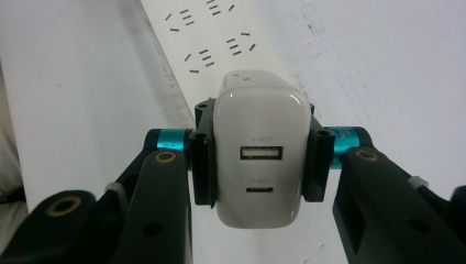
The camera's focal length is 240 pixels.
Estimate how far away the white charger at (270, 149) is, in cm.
8.4
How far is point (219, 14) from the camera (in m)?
0.21
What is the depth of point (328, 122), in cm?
22.4
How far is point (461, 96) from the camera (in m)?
0.24
